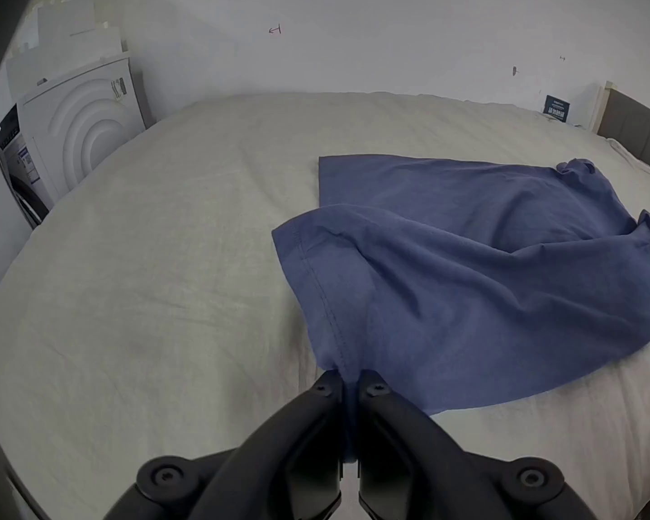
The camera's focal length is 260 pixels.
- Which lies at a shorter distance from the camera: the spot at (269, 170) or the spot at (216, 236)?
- The spot at (216, 236).
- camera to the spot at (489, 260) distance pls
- About 18.4cm.
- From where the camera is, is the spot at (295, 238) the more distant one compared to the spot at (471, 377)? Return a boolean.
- True
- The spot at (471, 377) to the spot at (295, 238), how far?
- About 16.3cm.
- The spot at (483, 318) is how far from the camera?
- About 15.6cm.
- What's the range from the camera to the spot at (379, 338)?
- About 14.4cm.
